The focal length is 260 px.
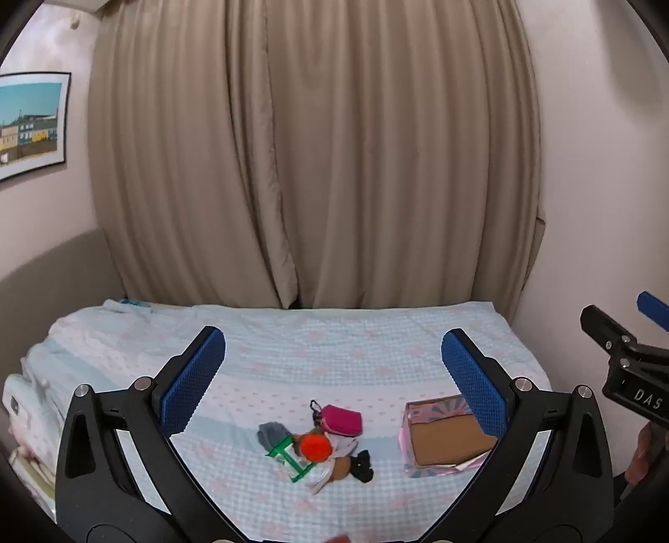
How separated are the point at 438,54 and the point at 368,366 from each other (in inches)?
44.28

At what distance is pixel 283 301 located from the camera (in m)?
1.080

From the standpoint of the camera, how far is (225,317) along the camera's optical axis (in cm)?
99.7

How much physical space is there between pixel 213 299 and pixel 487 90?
1.517m

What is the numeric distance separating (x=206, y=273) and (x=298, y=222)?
490 mm

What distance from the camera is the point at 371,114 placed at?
83.2cm

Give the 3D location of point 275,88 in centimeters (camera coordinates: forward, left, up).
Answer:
(78.7, 21.8, 62.1)

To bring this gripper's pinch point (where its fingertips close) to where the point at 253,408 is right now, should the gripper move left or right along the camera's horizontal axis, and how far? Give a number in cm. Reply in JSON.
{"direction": "left", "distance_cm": 23.0}

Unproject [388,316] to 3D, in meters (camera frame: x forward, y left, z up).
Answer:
(0.924, -0.198, -0.221)

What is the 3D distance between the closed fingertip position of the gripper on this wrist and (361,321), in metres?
0.812

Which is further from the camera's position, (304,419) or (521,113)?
(521,113)

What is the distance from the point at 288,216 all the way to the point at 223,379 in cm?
65.2

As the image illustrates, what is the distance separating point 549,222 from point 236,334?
1315 mm

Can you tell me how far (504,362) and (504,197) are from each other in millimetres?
652

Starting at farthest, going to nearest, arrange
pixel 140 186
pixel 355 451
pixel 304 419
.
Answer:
1. pixel 140 186
2. pixel 304 419
3. pixel 355 451

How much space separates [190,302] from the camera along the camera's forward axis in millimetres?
1146

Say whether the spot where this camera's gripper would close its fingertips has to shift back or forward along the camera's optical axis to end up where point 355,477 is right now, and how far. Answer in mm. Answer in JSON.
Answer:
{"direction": "forward", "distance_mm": 285}

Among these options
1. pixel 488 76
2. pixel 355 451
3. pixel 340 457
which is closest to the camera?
pixel 340 457

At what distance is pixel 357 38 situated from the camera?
69.6cm

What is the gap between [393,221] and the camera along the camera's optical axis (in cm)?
95.8

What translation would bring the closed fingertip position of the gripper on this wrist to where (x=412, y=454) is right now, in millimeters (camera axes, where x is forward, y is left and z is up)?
(268, -160, -373)

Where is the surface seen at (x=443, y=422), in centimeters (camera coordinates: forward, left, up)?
(52.9, -28.4, -43.3)

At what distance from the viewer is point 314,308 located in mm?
1091

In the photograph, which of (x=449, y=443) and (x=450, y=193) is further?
(x=450, y=193)

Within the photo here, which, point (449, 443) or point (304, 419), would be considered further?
point (304, 419)

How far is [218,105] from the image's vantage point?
759 millimetres

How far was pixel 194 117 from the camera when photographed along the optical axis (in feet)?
2.578
